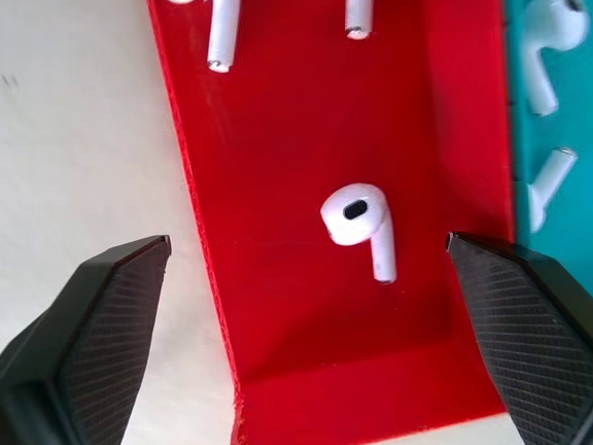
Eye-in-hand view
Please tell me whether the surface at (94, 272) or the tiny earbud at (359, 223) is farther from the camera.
The tiny earbud at (359, 223).
